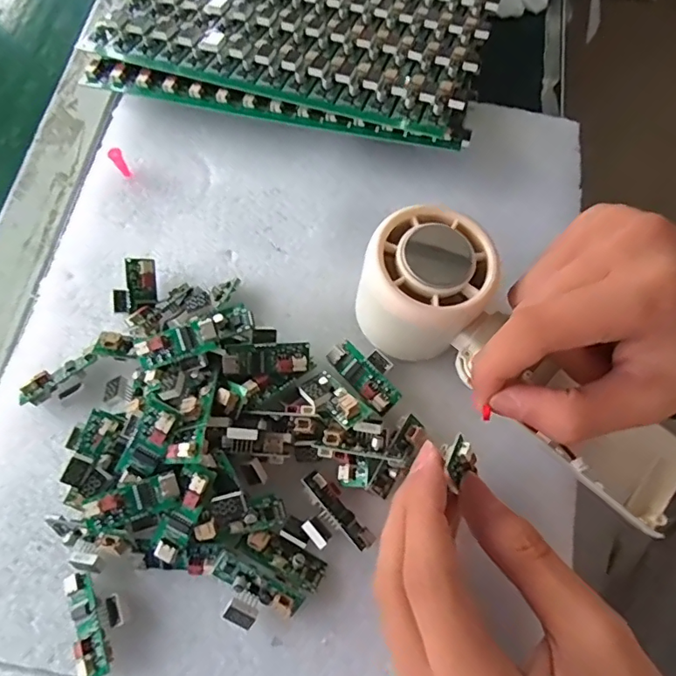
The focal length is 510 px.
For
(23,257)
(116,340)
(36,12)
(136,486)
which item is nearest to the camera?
(136,486)

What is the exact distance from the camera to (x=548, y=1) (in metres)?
0.374

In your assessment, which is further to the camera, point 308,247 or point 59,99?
point 59,99

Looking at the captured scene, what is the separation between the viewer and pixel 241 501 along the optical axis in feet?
0.669

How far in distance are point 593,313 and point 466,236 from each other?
0.064 m

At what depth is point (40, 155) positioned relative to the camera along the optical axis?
326mm

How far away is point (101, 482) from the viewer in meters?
0.210

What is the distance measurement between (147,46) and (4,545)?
0.898 feet

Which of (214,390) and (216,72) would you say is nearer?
(214,390)

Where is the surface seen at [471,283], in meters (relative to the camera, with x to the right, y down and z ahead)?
(0.055, -0.022, 0.211)

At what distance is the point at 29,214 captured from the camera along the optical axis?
31.3 cm

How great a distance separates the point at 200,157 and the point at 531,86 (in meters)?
0.271

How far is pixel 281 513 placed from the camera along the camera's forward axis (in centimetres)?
21.6

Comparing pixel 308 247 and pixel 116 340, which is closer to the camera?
pixel 116 340

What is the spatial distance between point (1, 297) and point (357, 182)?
21.4 cm

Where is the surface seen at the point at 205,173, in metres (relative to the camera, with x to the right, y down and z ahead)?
(-0.075, -0.094, 0.292)

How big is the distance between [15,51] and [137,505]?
13.55 inches

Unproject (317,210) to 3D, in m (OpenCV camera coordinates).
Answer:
(-0.011, -0.071, 0.282)

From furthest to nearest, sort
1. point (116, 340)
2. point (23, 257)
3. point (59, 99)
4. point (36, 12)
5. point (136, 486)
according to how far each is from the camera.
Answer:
point (36, 12) > point (59, 99) > point (23, 257) > point (116, 340) > point (136, 486)

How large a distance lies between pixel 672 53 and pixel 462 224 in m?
0.583

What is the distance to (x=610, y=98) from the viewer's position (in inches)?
24.85

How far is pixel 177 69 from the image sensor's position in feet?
0.960

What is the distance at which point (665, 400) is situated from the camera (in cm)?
18.7
